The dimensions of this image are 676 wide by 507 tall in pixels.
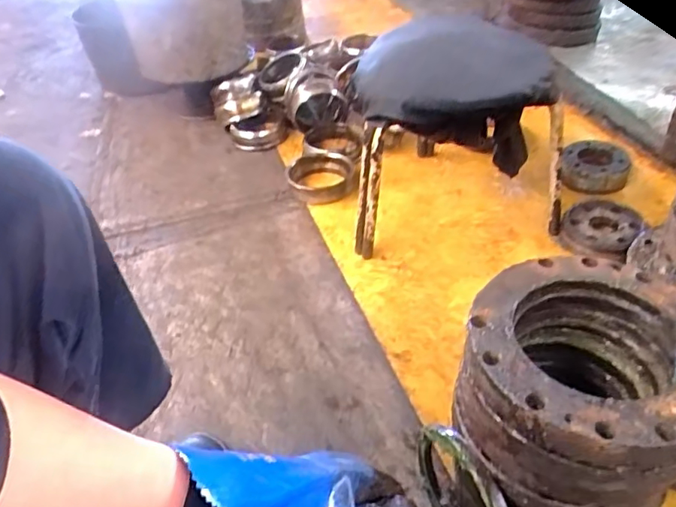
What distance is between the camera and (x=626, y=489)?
1.365 ft

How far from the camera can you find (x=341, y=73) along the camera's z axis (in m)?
1.258

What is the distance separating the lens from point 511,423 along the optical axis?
0.420 metres

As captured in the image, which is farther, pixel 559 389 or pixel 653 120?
pixel 653 120

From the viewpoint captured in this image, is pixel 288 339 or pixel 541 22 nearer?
pixel 288 339

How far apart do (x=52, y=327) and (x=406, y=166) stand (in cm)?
86.0

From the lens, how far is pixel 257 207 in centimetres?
104.8

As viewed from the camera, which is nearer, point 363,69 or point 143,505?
point 143,505

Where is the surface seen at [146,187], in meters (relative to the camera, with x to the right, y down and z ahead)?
(-0.401, -0.140, 1.154)

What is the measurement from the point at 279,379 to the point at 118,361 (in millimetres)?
303

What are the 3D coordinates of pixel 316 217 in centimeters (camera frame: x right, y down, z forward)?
(-3.9, -6.7, 100.7)

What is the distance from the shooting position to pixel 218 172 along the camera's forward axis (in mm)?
1150

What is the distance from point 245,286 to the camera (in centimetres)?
89.9

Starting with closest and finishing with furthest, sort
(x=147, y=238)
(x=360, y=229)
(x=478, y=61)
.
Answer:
1. (x=478, y=61)
2. (x=360, y=229)
3. (x=147, y=238)

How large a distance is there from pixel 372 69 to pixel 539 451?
592 millimetres

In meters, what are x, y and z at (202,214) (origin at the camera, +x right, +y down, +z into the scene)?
(-0.254, -0.074, 1.030)

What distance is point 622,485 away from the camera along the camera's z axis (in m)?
0.409

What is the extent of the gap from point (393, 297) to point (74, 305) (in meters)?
0.571

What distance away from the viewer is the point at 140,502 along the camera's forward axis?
0.324 m

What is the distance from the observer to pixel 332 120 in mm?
1153

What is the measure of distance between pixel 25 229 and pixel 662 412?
0.431m

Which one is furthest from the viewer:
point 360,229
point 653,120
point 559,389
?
point 653,120

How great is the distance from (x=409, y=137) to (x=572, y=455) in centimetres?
78.9
